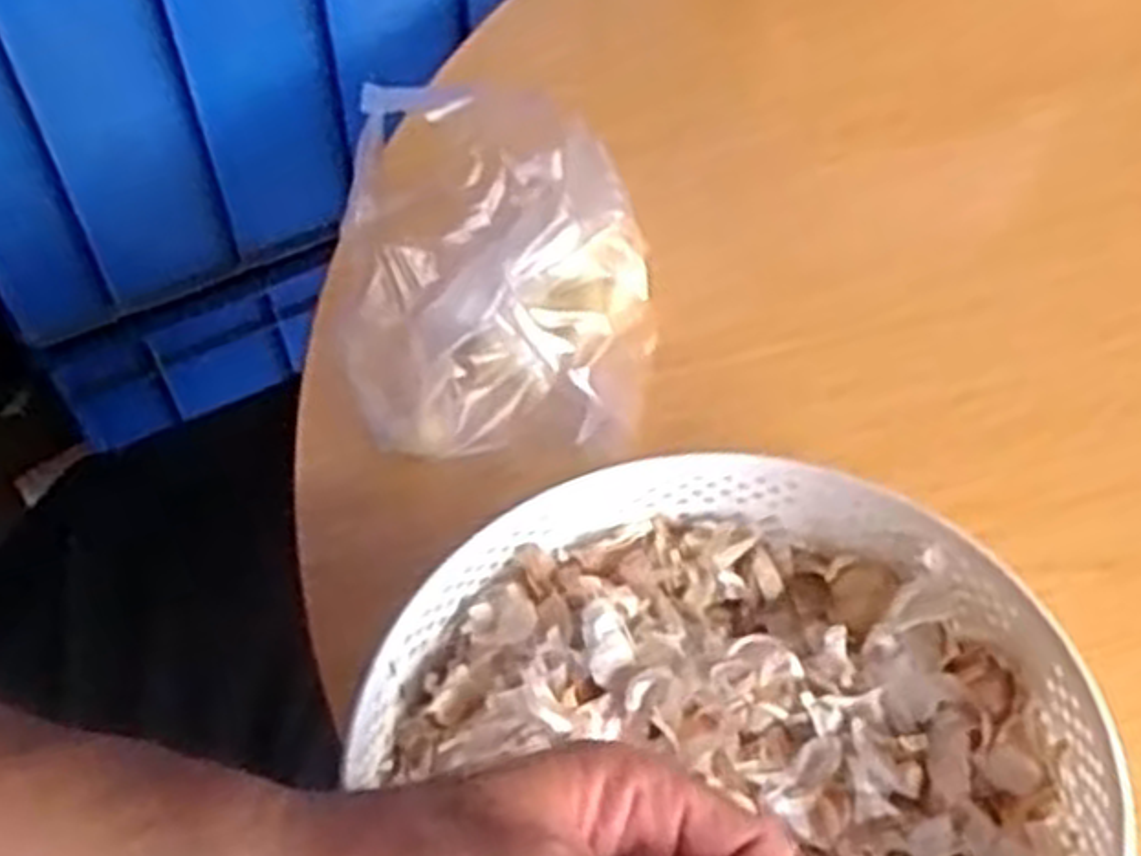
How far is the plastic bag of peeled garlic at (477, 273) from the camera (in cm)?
53.5
